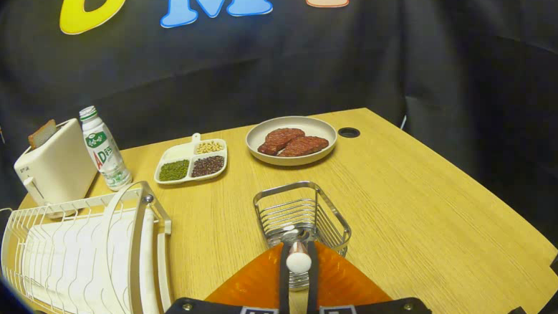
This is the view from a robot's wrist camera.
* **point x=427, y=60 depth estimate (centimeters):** 63.4
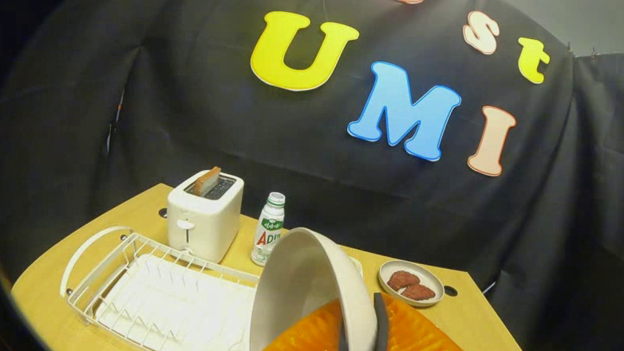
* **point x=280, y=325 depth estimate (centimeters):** 20.0
